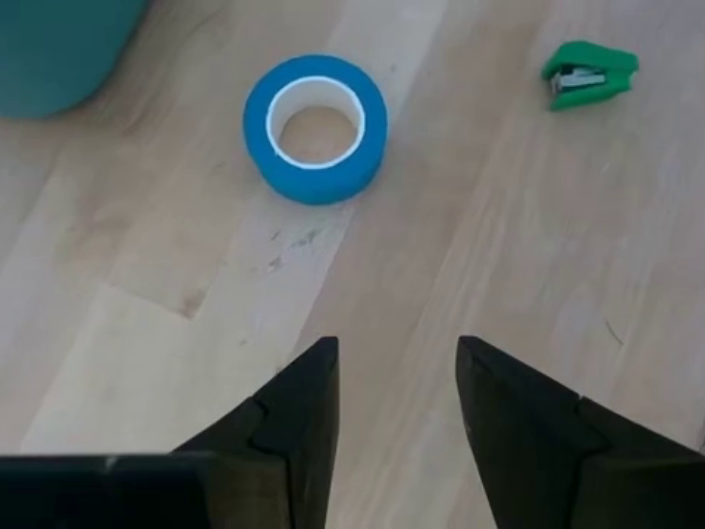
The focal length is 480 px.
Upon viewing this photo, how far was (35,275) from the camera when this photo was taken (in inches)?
8.64

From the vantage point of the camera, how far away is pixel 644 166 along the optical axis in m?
0.228

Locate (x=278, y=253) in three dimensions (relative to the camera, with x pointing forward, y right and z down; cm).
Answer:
(22.1, -3.4, -0.5)

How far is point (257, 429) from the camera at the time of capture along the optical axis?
6.5cm

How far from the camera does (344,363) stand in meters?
0.215

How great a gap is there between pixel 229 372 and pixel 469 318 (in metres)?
0.112

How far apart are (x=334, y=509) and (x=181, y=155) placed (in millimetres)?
177

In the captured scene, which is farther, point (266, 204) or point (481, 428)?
point (266, 204)

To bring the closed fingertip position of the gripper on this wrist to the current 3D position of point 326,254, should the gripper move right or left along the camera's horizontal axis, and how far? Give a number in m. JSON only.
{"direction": "left", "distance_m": 0.022}

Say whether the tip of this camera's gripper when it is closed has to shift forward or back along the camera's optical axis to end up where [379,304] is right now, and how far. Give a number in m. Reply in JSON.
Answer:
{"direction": "forward", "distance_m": 0.109}

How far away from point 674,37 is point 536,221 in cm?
12.0

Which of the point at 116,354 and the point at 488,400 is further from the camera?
the point at 116,354

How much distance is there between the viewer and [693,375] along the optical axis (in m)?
0.215

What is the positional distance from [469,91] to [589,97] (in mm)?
56

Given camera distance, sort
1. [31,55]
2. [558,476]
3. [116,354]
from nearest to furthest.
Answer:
[558,476] < [31,55] < [116,354]

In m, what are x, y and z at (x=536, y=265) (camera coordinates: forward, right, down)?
(0.221, 0.086, 0.000)

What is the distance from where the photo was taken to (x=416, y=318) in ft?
0.714

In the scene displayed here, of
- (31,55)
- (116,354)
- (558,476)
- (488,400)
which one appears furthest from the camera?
(116,354)

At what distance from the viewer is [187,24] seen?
23.7 centimetres

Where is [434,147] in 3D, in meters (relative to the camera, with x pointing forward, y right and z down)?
(0.229, 0.039, -0.056)

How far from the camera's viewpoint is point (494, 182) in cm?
22.7

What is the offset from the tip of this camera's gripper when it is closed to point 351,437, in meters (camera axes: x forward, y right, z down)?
(0.101, -0.010, 0.056)

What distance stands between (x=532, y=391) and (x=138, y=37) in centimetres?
24.8

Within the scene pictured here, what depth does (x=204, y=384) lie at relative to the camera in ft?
0.699

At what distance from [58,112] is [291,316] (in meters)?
0.152

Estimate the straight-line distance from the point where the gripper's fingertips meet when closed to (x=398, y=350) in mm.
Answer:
109

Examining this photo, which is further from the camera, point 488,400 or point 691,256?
point 691,256
